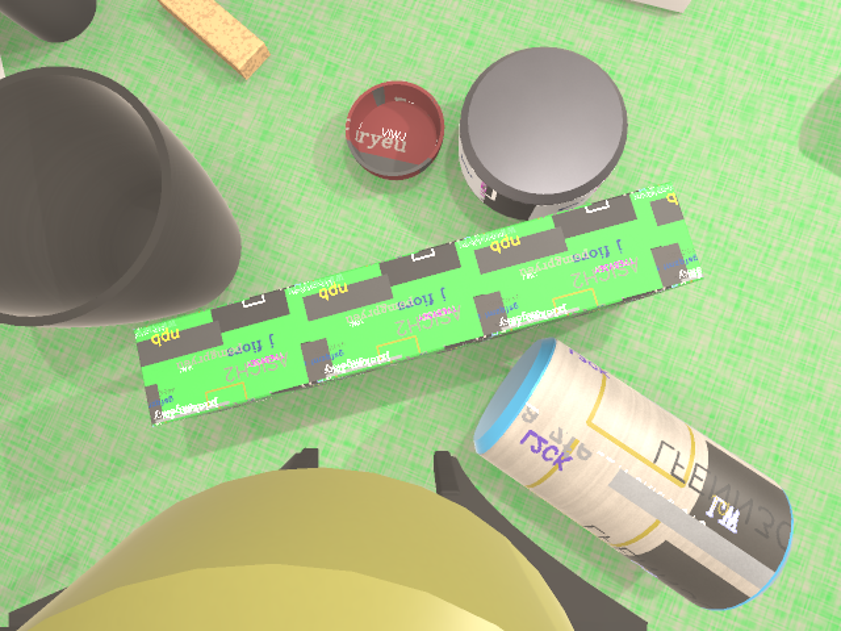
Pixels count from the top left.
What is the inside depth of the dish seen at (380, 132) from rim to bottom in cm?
1.2
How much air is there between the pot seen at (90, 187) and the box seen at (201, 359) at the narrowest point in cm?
0.8
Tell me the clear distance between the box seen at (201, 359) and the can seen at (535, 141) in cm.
1.5
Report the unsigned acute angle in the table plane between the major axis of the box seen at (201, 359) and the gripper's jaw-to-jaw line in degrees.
16
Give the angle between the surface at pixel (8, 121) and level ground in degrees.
86
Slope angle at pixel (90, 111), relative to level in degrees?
84
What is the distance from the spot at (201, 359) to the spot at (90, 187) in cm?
13.7
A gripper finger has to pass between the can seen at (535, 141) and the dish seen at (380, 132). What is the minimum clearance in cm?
0.8
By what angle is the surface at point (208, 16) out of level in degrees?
0
